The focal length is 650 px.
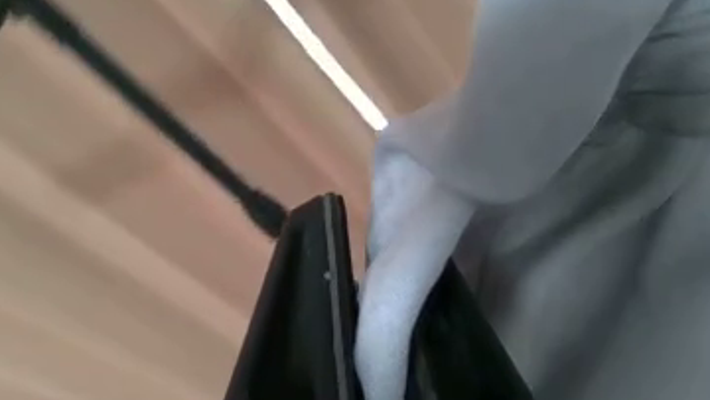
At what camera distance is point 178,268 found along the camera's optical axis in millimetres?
993

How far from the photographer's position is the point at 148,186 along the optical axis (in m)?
0.902

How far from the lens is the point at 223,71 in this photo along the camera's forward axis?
2.775 ft

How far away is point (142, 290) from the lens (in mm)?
1031

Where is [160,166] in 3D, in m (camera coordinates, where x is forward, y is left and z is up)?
(0.896, 0.274, 0.047)

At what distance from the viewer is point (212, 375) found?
3.990 ft

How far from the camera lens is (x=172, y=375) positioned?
118.8 centimetres

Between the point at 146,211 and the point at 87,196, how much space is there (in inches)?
3.44

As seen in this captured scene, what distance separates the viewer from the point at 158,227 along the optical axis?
0.939 meters

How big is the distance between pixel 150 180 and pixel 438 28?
17.22 inches

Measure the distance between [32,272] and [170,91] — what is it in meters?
0.375

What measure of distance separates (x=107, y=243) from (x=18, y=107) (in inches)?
9.75

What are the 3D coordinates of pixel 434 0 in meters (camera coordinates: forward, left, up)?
(0.806, -0.092, 0.238)

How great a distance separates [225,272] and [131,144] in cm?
27.6

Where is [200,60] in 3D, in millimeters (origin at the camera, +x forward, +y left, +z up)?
(825, 199, 178)

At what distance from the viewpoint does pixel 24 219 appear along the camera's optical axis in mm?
890

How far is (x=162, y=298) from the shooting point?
105.0cm
